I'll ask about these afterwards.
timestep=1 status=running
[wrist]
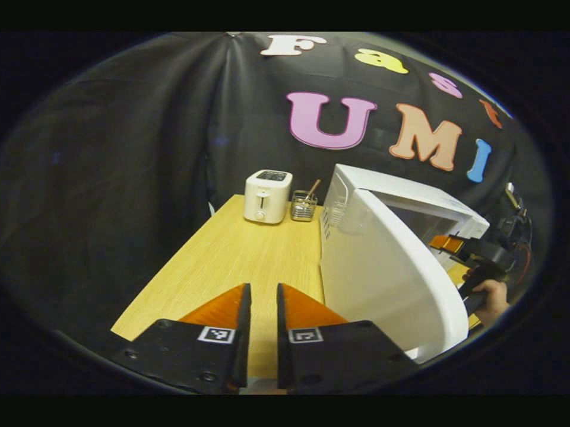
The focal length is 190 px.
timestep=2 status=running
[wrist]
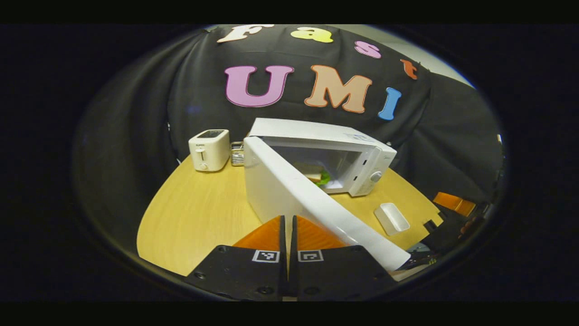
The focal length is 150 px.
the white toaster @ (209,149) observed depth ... 449 millimetres
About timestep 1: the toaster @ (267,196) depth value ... 501 millimetres
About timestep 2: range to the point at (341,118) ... 675 millimetres
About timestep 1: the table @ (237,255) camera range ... 405 millimetres
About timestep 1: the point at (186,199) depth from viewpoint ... 637 millimetres
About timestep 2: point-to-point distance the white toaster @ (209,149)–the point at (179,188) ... 189 millimetres
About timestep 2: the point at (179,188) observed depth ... 377 millimetres
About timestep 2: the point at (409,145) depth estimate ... 736 millimetres
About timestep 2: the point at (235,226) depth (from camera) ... 309 millimetres
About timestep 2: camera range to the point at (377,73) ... 530 millimetres
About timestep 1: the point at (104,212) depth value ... 304 millimetres
